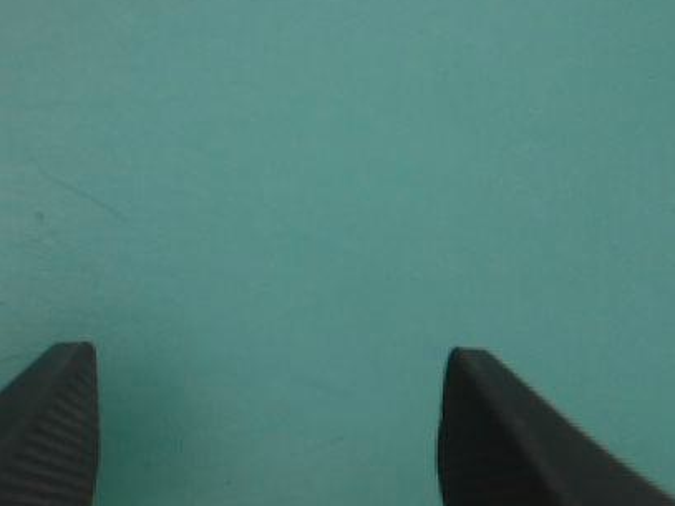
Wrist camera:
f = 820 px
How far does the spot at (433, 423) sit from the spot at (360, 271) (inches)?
2.7
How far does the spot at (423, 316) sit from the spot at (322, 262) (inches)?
2.0
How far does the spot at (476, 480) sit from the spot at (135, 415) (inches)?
9.2
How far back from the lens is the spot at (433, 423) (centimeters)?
35.6
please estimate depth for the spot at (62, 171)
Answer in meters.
0.323
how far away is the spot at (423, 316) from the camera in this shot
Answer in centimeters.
36.2
